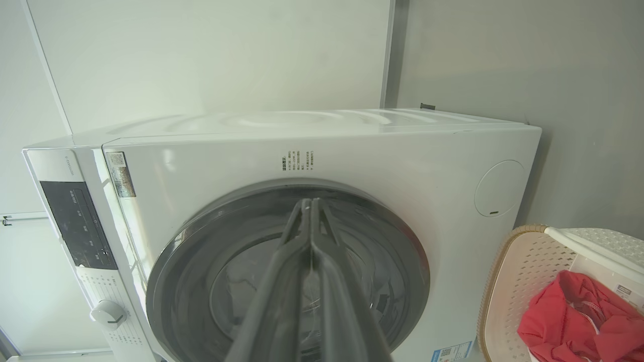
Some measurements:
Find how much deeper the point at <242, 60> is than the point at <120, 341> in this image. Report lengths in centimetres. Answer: 26.8
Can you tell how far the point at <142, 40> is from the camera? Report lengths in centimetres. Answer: 71.3
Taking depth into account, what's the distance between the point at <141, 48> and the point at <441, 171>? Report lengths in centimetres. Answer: 90.1
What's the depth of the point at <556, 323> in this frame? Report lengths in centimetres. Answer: 35.6
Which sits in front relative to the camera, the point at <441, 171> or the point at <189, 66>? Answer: point at <441, 171>
